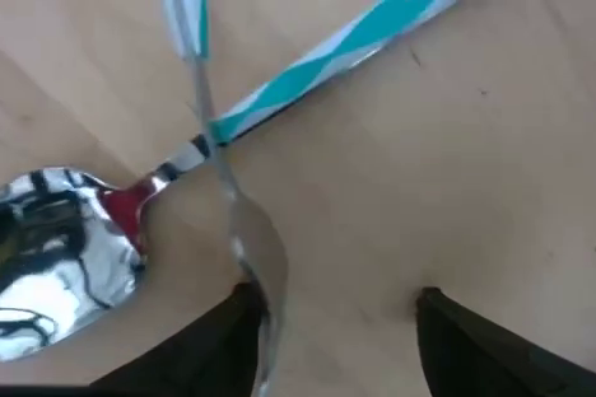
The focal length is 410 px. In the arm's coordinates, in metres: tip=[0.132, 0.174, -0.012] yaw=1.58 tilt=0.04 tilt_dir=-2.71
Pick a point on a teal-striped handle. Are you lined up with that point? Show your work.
Teal-striped handle: at (296, 82)
Where the gripper would land: (339, 301)
Offset right in the image ≈ -0.011 m
Offset up in the image ≈ 0.054 m
Image right, in the arm's axes = (cos(yaw), sin(yaw)) = (cos(1.58), sin(1.58)) = (-0.009, 1.000)
Image up, in the arm's axes = (-sin(yaw), cos(yaw)) = (-1.000, -0.009)
Move = offset right * image right + offset up * image up = -0.011 * (-0.009, 1.000) + 0.054 * (-1.000, -0.009) = (-0.054, -0.011) m
New position = tip + move = (0.132, 0.174) + (-0.054, -0.011) = (0.078, 0.163) m
Distance to move = sqrt((-0.054)^2 + (-0.011)^2) = 0.055 m
Lined up (within 0.02 m)? 0.055 >= 0.02, so no
